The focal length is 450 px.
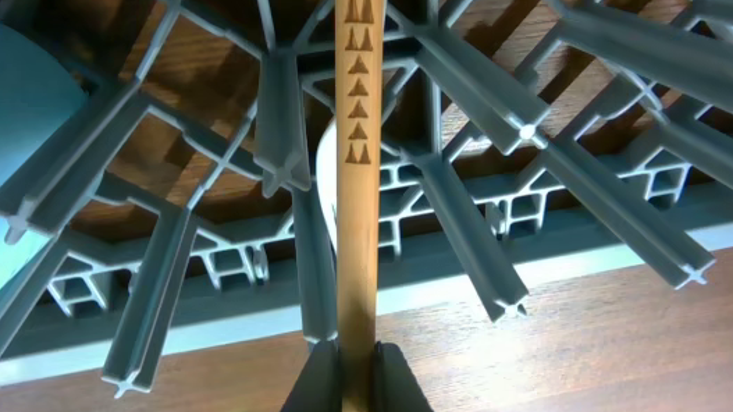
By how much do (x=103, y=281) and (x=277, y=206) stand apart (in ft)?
0.276

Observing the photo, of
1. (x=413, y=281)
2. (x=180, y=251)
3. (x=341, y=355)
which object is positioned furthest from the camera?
(x=413, y=281)

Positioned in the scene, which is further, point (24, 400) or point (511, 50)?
point (24, 400)

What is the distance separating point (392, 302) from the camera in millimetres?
205

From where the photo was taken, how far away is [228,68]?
0.553 feet

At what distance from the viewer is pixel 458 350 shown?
0.912 feet

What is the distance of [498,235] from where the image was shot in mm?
214

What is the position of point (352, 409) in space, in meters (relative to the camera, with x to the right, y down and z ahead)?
(-0.003, 0.043, 0.095)

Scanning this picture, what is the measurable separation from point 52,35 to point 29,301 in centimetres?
9.3

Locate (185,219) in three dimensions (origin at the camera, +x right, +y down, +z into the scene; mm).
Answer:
(-73, 5, 181)

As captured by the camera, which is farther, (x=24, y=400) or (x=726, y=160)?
(x=24, y=400)

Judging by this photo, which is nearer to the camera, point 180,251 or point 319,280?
point 319,280

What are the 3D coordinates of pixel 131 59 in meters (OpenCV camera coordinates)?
(-0.086, -0.054, 0.161)

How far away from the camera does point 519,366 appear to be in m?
0.297

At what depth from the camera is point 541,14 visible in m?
0.176

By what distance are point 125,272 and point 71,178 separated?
0.113 meters

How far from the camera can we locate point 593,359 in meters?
0.305

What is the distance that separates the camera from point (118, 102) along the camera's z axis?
137 millimetres

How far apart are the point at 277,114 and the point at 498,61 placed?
0.365 ft

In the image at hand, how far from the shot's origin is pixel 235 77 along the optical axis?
17.1cm

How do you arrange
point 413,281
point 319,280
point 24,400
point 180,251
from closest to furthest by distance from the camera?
point 319,280, point 180,251, point 413,281, point 24,400

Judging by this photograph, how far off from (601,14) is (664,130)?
0.256 feet

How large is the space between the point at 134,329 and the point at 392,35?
0.126 meters
